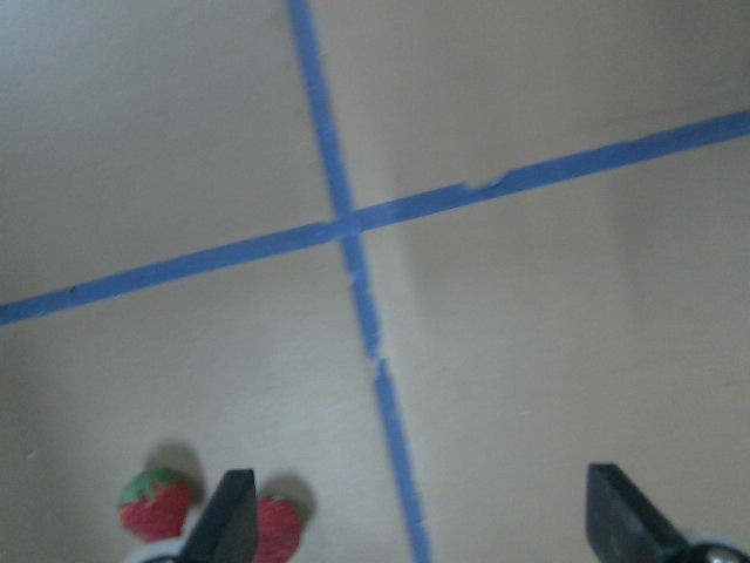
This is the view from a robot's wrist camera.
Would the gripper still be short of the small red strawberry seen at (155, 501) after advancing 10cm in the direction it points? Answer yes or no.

No.

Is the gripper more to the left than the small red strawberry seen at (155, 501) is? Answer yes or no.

No.

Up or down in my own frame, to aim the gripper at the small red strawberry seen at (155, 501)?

Down.

